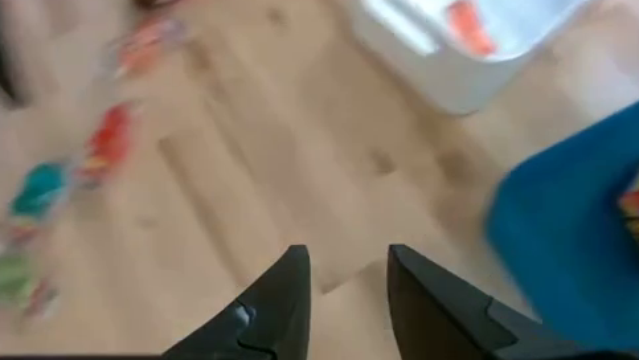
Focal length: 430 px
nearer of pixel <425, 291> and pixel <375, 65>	pixel <425, 291>
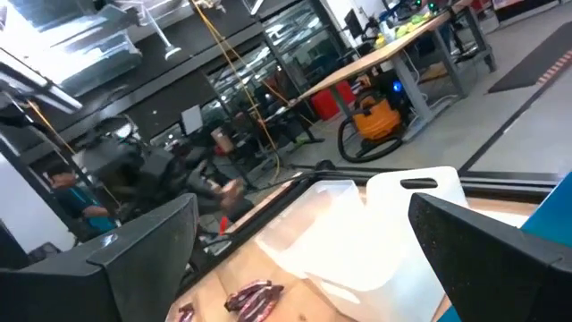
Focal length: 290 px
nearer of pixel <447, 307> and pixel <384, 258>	pixel <447, 307>
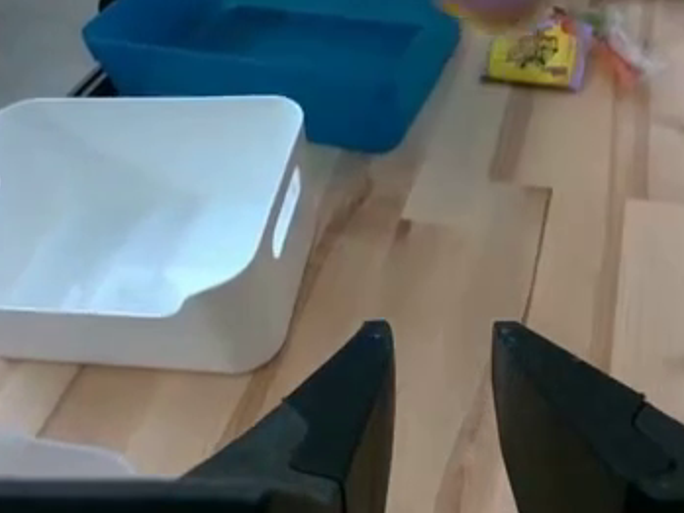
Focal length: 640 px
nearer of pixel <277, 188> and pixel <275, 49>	pixel <277, 188>
